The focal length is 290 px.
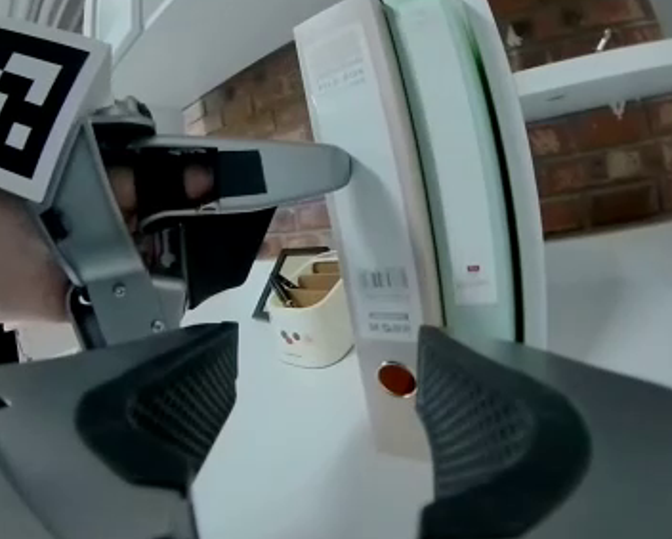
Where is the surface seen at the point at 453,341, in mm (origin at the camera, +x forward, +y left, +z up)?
(83, -34, -22)

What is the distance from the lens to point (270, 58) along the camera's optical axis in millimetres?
514

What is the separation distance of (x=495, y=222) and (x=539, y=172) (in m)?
0.358

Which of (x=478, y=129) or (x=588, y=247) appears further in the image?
(x=588, y=247)

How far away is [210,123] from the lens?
67.2 centimetres

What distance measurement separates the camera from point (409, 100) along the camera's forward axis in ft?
0.403

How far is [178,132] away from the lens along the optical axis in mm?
621

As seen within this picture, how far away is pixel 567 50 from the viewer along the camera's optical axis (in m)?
0.277

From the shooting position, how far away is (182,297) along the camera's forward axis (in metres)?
0.126

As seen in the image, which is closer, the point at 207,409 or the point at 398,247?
the point at 207,409

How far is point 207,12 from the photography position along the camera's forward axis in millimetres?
276

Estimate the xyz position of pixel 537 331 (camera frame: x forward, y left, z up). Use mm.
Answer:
(178, -133, -48)

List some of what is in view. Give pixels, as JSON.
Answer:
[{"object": "green folder", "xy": [459, 134]}]

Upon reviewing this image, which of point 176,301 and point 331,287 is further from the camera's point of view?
point 331,287

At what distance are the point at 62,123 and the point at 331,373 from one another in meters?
0.341

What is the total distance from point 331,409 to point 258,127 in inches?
22.93

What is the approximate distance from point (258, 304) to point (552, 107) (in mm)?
516

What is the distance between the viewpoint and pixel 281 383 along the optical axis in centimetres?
35.6
